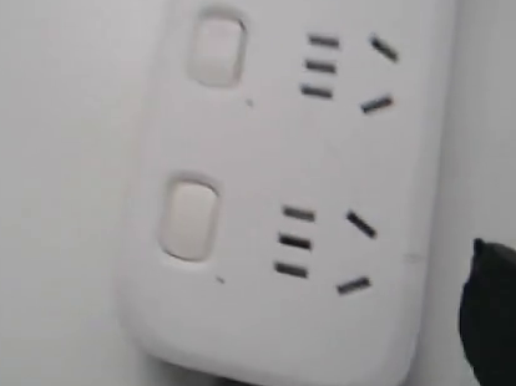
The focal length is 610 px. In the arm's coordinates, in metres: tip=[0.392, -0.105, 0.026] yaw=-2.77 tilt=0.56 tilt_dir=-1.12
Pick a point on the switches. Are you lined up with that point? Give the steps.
Switches: pixel (188, 218)
Going straight down, the gripper lands at: (230, 307)
Offset right in the image ≈ -0.009 m
Offset up in the image ≈ 0.021 m
Image right, in the arm's axes = (cos(yaw), sin(yaw)) = (cos(-2.77), sin(-2.77)) = (-0.932, -0.363)
Image up, in the arm's axes = (-sin(yaw), cos(yaw)) = (0.363, -0.932)
Move = offset right · image right + offset up · image up = -0.009 · (-0.932, -0.363) + 0.021 · (0.363, -0.932) = (0.016, -0.016) m
Goal = tip + move = (0.392, -0.105) + (0.016, -0.016) = (0.408, -0.121) m
Length of the move = √(0.016² + (-0.016)²) = 0.023 m
Lined up (within 0.02 m)? 0.023 ≥ 0.02, so no
